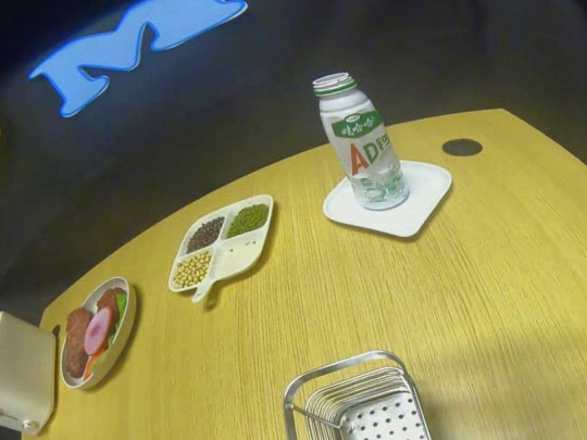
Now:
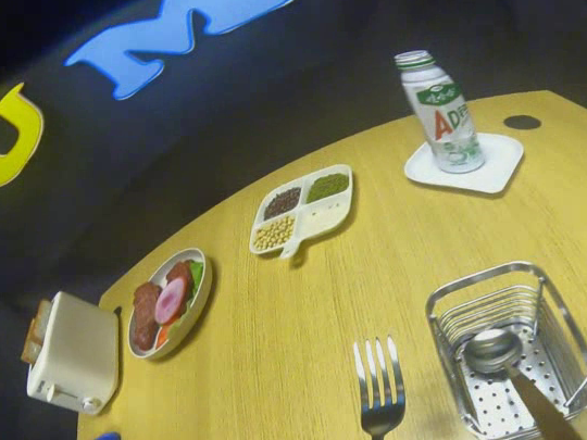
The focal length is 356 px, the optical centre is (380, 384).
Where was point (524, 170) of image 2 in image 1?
[447, 207]
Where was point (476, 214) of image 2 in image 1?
[386, 260]
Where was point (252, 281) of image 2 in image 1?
[170, 319]
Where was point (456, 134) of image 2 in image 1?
[373, 168]
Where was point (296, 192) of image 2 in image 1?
[219, 224]
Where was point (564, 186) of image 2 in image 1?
[487, 227]
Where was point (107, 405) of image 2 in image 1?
[44, 427]
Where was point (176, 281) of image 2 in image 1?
[104, 311]
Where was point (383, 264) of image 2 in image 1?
[286, 313]
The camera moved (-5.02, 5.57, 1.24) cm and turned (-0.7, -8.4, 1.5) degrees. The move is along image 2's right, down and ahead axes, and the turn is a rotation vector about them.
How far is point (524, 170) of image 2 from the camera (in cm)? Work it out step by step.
In image 1: (447, 207)
Lens distortion: too large to triangulate
Depth ≈ 32.7 cm
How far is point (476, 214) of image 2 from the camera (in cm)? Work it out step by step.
In image 1: (386, 260)
Lens distortion: too large to triangulate
Depth ≈ 32.9 cm
